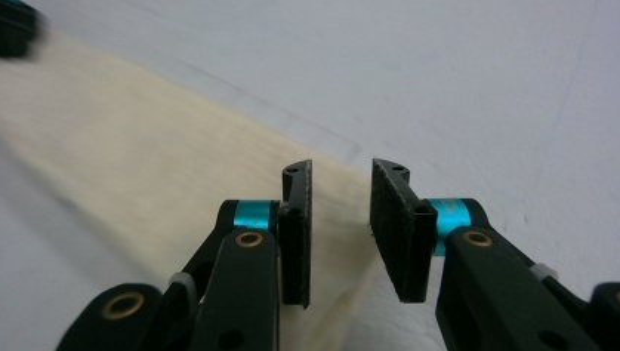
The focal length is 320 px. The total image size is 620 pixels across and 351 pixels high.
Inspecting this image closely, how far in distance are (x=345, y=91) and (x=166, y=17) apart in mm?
159

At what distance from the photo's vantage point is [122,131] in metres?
0.172

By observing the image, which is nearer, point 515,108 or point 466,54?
point 515,108

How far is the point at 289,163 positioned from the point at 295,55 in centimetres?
8.7

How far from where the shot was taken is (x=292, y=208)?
78 mm

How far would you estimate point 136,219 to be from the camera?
140mm

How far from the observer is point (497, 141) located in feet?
0.513

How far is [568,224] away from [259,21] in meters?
0.218

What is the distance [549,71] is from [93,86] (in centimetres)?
27.2

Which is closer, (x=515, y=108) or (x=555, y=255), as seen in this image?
(x=555, y=255)

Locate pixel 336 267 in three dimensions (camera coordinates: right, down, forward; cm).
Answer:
(1.0, 3.5, 12.3)

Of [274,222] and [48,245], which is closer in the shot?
[274,222]

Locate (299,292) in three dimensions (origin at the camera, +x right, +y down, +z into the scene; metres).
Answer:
(-0.003, 0.029, 0.079)

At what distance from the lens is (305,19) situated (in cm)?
23.0

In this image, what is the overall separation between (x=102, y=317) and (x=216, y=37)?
0.210 meters

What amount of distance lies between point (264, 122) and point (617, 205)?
162mm

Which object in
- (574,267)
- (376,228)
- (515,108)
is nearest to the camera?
(376,228)

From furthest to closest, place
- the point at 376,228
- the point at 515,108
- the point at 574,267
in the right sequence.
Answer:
the point at 515,108 > the point at 574,267 > the point at 376,228

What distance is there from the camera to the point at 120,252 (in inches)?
5.16

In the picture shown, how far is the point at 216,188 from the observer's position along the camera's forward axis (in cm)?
14.8

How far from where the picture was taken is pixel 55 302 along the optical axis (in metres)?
0.120

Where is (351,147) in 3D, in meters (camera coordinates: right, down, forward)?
(0.020, -0.014, 0.159)

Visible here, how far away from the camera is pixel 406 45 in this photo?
206 millimetres
